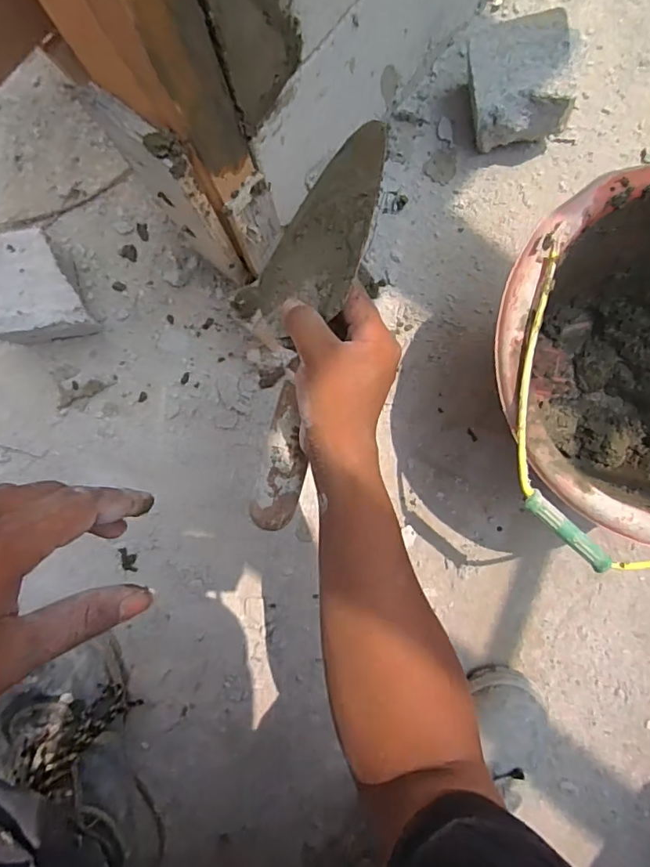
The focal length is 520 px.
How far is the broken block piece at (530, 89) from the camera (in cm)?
56.0
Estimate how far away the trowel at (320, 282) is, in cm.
36.9
